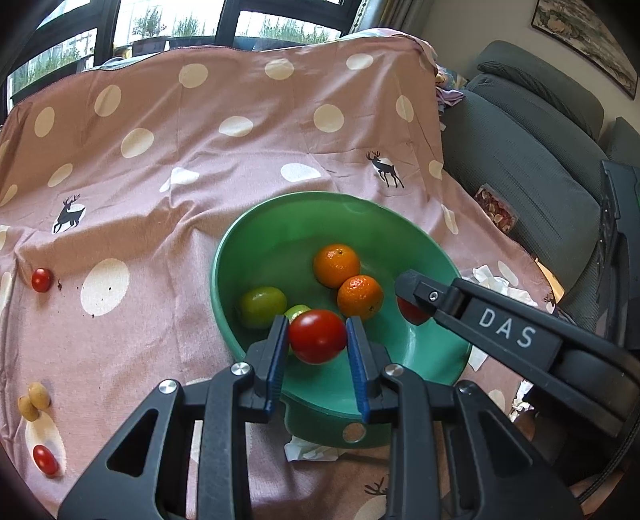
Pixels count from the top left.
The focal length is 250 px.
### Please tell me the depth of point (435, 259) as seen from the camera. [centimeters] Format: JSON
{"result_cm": 22.0}

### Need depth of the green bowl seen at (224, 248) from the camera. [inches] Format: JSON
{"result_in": 6.2}

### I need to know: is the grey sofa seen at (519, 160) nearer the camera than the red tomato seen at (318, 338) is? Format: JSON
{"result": false}

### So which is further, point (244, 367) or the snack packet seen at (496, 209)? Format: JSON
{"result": "snack packet seen at (496, 209)"}

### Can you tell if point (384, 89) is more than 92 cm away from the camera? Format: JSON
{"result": false}

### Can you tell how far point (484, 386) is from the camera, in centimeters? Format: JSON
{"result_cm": 21.1}

